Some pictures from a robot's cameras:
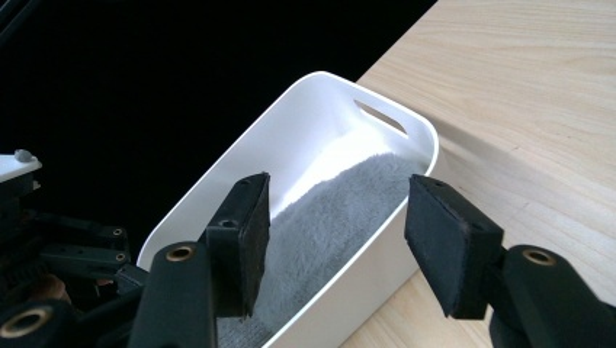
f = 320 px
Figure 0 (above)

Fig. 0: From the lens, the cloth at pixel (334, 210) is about 9.8 inches away.
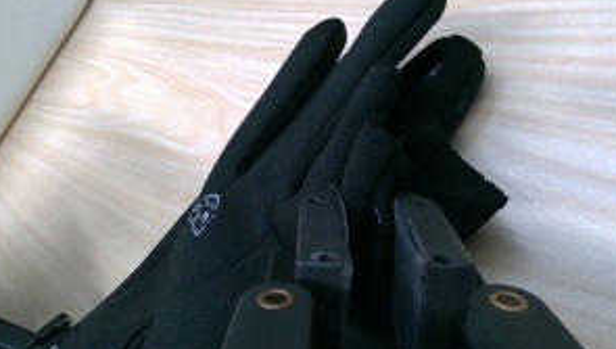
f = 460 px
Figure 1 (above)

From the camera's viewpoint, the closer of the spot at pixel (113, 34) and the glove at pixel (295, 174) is the glove at pixel (295, 174).
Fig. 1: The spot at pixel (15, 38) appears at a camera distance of 13.3 inches.
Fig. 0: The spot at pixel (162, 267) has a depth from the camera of 2.5 inches.
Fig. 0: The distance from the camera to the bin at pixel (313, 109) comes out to 13.4 inches.
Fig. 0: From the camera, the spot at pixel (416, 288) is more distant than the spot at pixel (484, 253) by 6.9 inches.
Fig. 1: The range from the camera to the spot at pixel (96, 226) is 9.4 inches.
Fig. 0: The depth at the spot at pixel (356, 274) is 7.5 inches.
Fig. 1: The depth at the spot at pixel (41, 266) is 9.9 inches.
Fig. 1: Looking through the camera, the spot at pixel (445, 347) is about 2.8 inches away.
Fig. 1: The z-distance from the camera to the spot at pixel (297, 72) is 5.7 inches.
